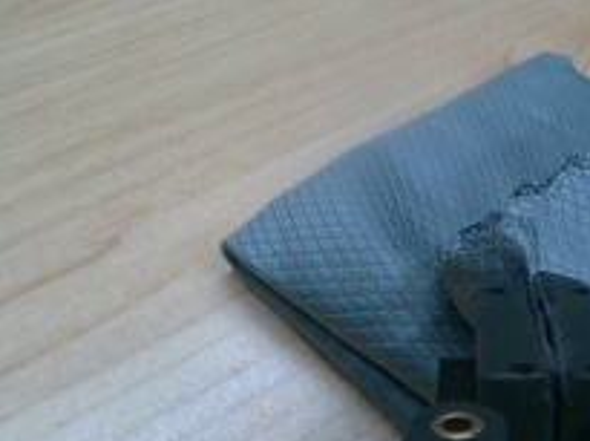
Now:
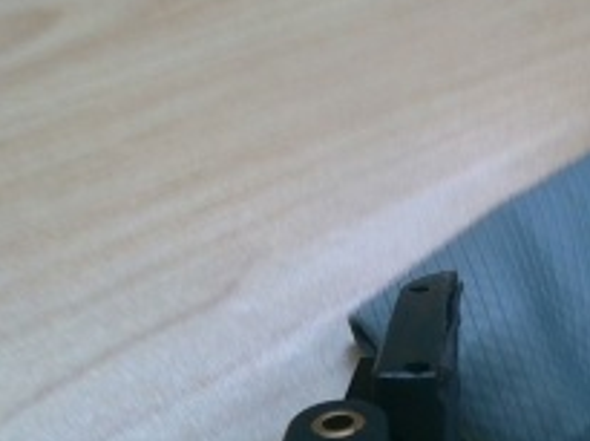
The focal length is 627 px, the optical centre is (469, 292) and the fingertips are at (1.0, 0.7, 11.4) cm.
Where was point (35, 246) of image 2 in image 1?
out of view
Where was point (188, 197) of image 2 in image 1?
[67, 166]
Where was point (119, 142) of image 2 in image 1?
out of view
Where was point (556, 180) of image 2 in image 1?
[423, 118]
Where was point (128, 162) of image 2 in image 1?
[3, 139]
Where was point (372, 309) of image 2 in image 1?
[246, 237]
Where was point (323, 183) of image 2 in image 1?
[204, 146]
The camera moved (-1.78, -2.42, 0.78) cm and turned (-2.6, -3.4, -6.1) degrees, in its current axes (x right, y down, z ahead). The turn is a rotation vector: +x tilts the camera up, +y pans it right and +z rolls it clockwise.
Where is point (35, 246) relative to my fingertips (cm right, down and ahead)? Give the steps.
Match in image 1: out of view, so can't triangulate
Depth ≈ 12.8 cm
Right of the camera = (x - centre x) × depth / focal length = (35 - 469) × 12.8 / 627 = -8.9 cm
Down from the camera = (y - centre y) × depth / focal length = (246 - 292) × 12.8 / 627 = -0.9 cm
From the fingertips = (right, down, depth) - fingertips = (-8.9, -0.9, 12.8) - (1.0, 0.7, 11.4) = (-9.9, -1.6, 1.4) cm
Between the fingers? no
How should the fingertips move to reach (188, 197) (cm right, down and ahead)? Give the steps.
Match in image 1: (67, 166)
Lens distortion: small
Corrected for the turn = (67, 166) rotated by (2.6, 3.4, 6.1) degrees = (130, 102)
Disparity in y = 102 - 197 = -95 px
Pixels from centre = 102 - 292 = -190 px
Depth = (focal length × move down - pixels from centre × move ahead) / disparity = (627 × (-2.42) - (-190) × 0.78) / (-95) = (-1517.34 - (-148.2)) / (-95) = -1369.14 / (-95) = 14.4 cm
Right of the camera = (x - centre x) × depth / focal length = (188 - 469) × 14.4 / 627 = -6.5 cm
Down from the camera = (y - centre y) × depth / focal length = (197 - 292) × 14.4 / 627 = -2.2 cm
From the fingertips = (right, down, depth) - fingertips = (-6.5, -2.2, 14.4) - (1.0, 0.7, 11.4) = (-7.5, -2.9, 3.0) cm
Between the fingers? no
